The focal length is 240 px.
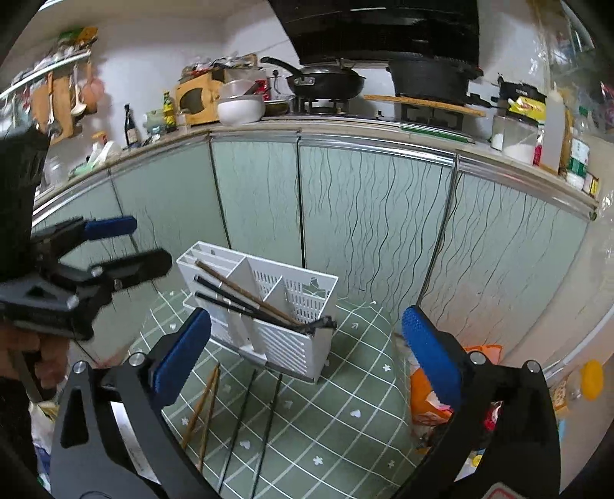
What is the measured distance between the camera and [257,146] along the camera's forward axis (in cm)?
75.5

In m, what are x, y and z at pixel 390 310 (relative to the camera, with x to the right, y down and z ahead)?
(0.305, 0.229, 0.780)

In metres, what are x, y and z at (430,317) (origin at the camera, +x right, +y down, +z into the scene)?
(0.414, 0.236, 0.672)

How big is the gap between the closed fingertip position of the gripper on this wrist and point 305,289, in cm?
20.0

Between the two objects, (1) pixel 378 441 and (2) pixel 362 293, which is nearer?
(1) pixel 378 441

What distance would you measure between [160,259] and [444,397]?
0.158m

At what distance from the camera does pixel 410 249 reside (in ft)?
2.059

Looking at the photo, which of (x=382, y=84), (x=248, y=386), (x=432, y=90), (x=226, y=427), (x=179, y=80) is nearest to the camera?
(x=226, y=427)

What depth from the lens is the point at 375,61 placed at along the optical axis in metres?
0.835

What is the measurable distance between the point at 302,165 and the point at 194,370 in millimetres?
621

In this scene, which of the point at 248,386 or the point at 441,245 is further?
the point at 441,245

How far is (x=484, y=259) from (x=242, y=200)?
889 mm

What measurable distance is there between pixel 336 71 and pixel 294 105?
40.4 cm

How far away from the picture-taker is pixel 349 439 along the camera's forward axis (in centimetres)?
25.9

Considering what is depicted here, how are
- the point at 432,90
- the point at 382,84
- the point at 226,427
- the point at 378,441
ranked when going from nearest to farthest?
the point at 378,441 → the point at 226,427 → the point at 432,90 → the point at 382,84

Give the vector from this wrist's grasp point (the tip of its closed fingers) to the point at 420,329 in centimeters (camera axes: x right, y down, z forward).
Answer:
(5.1, 0.1, -3.6)

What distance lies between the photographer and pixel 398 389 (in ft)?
1.057

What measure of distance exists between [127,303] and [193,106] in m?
1.050

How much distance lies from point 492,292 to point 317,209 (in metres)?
0.606

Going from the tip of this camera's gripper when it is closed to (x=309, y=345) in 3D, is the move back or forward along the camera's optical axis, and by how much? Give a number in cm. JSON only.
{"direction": "forward", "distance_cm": 12.9}

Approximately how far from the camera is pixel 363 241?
2.340 feet

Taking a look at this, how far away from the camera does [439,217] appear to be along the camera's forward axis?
53.1cm

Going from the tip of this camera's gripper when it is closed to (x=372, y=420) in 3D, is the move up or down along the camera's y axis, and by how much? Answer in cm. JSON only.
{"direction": "down", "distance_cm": 23.5}

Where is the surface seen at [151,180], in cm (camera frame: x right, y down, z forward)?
(-57.0, -24.4, 72.1)

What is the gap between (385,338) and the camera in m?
0.418

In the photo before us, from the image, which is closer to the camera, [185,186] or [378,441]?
[378,441]

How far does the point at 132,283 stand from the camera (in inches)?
4.06
